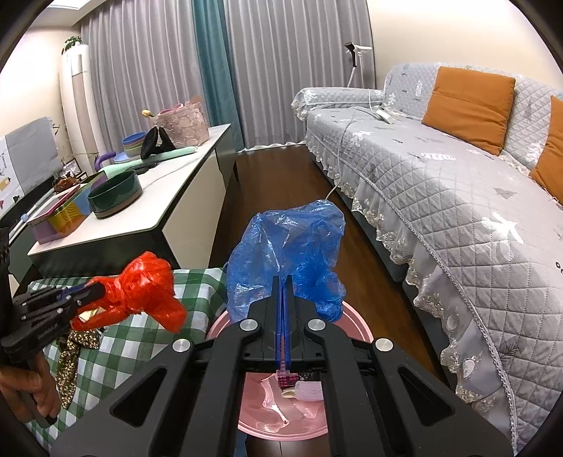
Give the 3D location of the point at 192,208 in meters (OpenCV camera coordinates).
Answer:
(-0.216, -0.055, 0.492)

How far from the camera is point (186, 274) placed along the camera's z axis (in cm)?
35.3

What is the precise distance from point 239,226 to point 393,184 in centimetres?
71.4

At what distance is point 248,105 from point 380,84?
4.325 feet

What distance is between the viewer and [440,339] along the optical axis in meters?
0.35

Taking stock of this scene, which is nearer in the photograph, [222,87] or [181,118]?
[181,118]

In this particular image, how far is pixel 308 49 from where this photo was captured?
4.971 feet

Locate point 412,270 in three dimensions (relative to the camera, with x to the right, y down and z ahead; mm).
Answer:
(323, 99, 458)

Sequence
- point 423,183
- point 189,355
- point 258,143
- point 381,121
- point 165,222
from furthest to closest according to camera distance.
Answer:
point 258,143 → point 381,121 → point 423,183 → point 165,222 → point 189,355

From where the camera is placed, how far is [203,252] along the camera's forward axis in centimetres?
53.5

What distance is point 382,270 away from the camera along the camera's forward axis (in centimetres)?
69.2

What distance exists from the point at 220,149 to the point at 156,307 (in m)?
0.82

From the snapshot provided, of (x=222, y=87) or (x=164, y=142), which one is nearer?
(x=164, y=142)

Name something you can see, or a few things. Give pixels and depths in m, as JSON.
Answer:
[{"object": "pink bin", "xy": [355, 318], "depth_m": 0.294}]

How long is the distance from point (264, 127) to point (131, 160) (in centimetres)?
157.0

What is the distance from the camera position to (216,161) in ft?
2.61

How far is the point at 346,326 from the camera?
31.3 centimetres

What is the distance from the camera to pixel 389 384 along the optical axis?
47 mm
